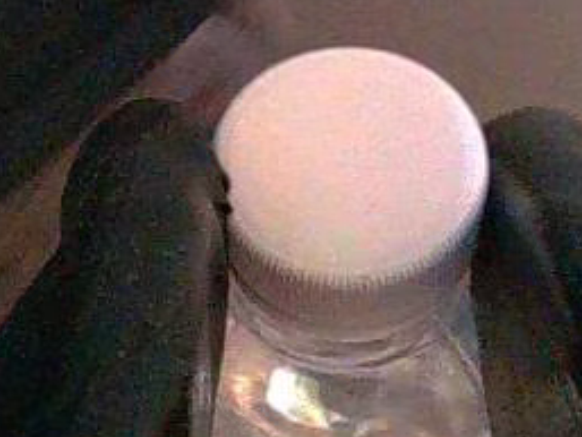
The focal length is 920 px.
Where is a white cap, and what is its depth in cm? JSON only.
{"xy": [352, 150], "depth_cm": 9.2}
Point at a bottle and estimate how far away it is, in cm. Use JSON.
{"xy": [352, 433], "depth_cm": 10.9}
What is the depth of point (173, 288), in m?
0.068
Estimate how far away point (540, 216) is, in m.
0.077
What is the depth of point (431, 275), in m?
0.085
